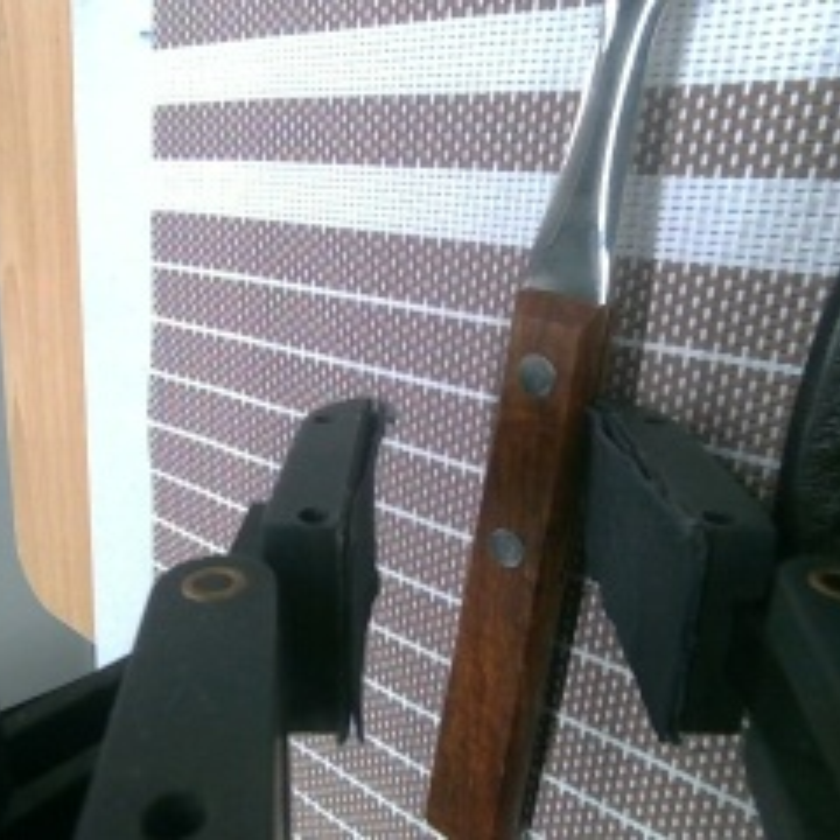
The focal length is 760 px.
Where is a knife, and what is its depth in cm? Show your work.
Pixel: (558, 327)
Opposite edges: (499, 409), (582, 424)
Span in the image = sqrt((582 - 499)**2 + (424 - 409)**2) = 84 px
Actual span ~ 1.1 cm
Distance = focal length * actual span / span in the image = 760 * 1.1 / 84 = 10.0 cm
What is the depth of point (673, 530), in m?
0.07
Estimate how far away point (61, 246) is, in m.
0.24
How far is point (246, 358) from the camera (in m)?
0.16
